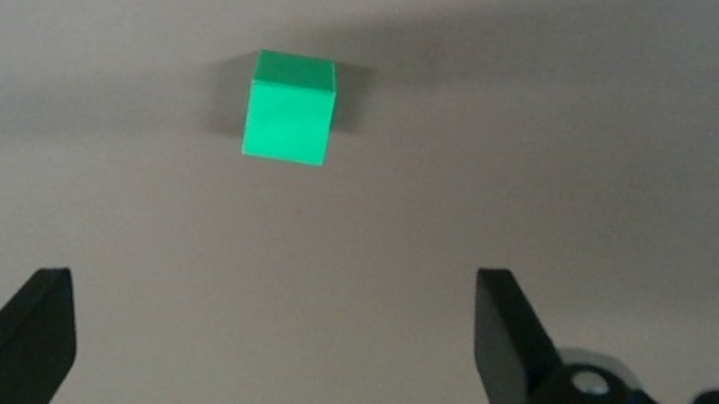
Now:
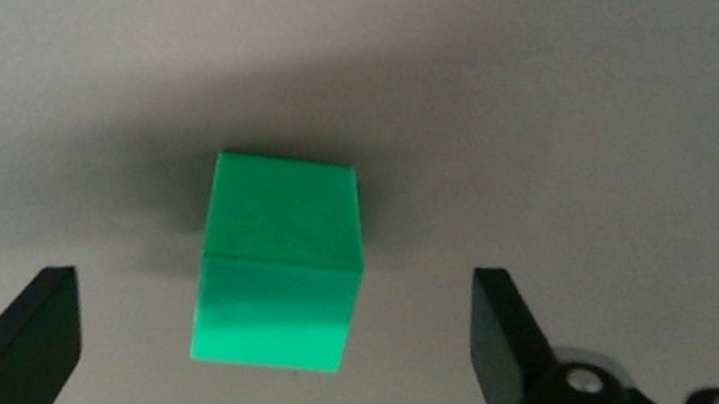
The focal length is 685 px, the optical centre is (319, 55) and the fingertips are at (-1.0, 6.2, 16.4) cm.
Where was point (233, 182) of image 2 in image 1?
[268, 60]
